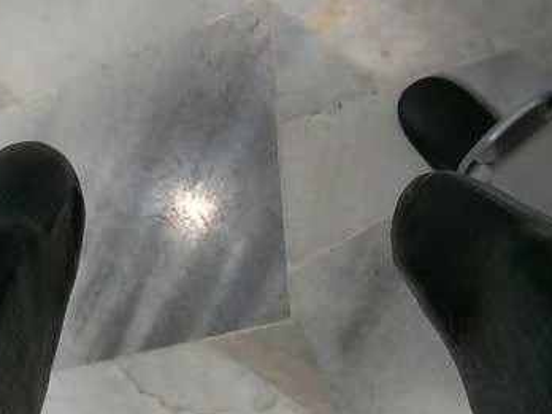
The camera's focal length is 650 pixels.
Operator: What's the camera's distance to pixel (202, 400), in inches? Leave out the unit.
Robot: 28.6
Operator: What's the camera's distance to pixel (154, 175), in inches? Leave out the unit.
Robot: 27.3
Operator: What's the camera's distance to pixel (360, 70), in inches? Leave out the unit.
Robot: 24.7
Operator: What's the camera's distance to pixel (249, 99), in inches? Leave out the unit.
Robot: 25.8
